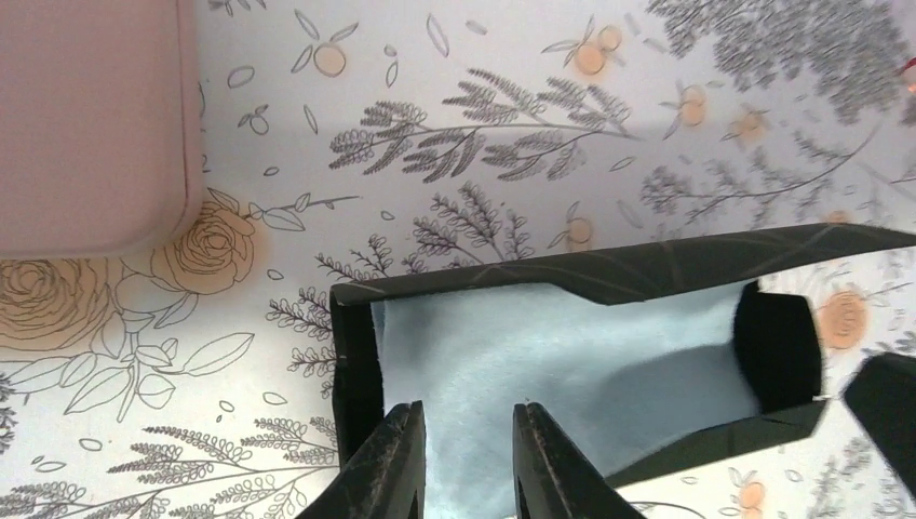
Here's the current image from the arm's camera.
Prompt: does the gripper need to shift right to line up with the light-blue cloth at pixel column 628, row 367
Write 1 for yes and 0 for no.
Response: 1

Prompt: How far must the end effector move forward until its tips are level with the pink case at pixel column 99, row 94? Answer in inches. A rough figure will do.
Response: 1 inch

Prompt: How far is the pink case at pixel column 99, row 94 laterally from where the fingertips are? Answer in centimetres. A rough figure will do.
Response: left: 8 centimetres

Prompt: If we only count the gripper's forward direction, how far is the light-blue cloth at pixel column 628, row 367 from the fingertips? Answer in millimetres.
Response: 55 millimetres

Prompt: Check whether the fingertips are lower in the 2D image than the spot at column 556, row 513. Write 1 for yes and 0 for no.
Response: 0

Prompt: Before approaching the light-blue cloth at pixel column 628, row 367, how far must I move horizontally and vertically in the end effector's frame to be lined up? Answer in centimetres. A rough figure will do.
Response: right: 5 centimetres and down: 3 centimetres

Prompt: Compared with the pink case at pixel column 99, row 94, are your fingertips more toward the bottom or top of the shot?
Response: bottom

